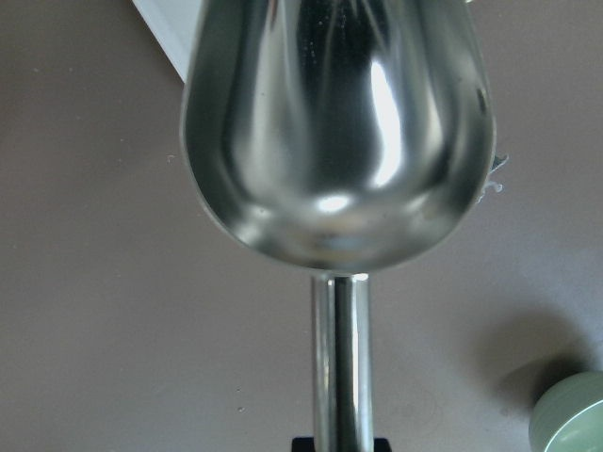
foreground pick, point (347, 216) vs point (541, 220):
point (347, 216)
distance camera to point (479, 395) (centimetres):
42
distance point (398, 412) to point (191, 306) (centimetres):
23
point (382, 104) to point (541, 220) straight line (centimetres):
29
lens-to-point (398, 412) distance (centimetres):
42
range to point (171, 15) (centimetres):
26
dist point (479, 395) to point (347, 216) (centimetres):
38
